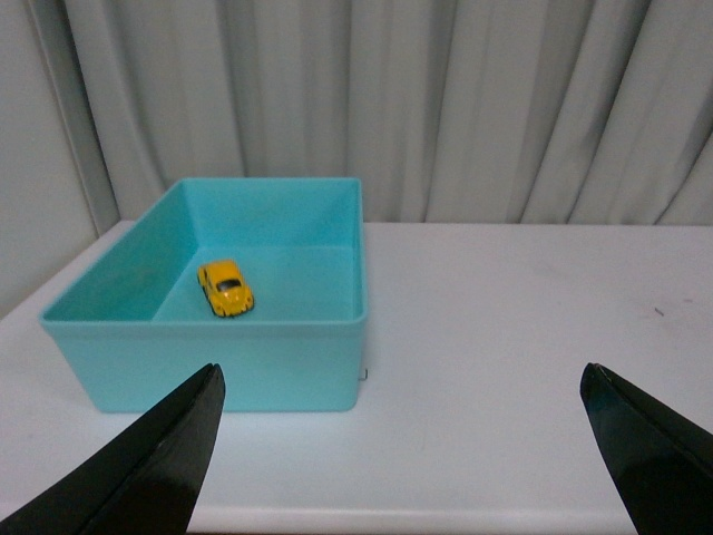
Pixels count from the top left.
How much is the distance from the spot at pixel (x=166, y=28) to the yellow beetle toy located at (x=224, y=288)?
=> roughly 33.7 cm
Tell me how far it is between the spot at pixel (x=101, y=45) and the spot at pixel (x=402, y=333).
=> It's about 50.9 cm.
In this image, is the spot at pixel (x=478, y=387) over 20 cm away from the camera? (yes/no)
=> Yes
